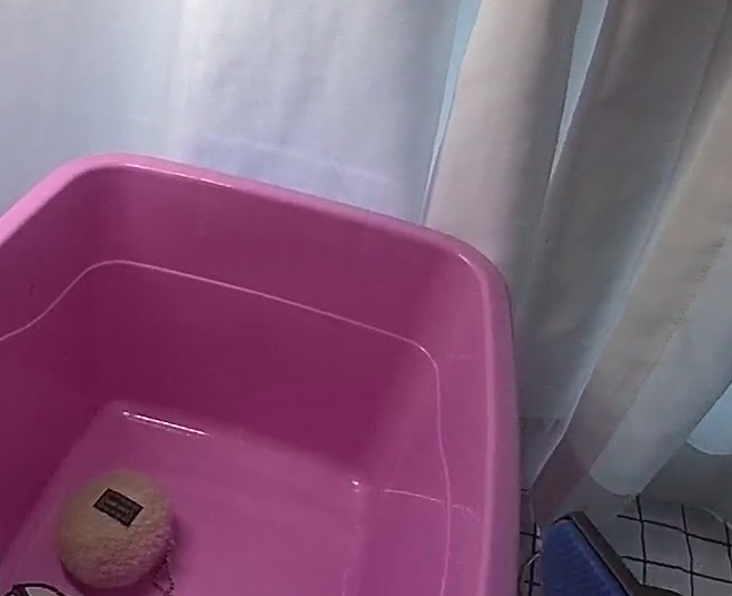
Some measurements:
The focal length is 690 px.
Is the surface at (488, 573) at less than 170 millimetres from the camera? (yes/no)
No

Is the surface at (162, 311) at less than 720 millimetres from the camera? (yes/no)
Yes

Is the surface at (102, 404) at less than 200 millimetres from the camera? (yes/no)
No

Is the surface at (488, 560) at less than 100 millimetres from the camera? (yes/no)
No

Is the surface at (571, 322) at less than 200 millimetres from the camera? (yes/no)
No

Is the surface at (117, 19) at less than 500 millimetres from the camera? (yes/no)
Yes

